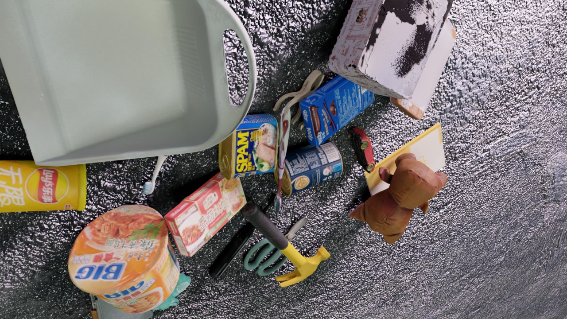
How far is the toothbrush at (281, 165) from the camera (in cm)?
67.7
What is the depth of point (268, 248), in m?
0.849
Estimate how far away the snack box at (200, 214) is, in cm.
66.5
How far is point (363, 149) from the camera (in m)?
0.793
